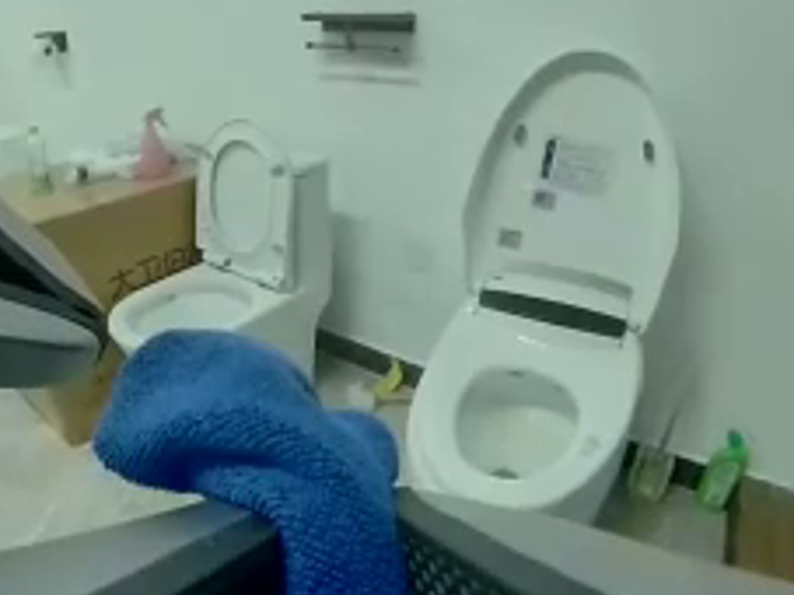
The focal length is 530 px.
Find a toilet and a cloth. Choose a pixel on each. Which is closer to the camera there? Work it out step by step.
Toilet: at (529, 376), depth ≈ 100.9 cm
Cloth: at (306, 547), depth ≈ 8.4 cm
Compare the depths: 8.4 < 100.9
Answer: cloth
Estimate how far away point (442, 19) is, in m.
1.242
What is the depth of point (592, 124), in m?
1.034
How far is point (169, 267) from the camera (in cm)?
151.2
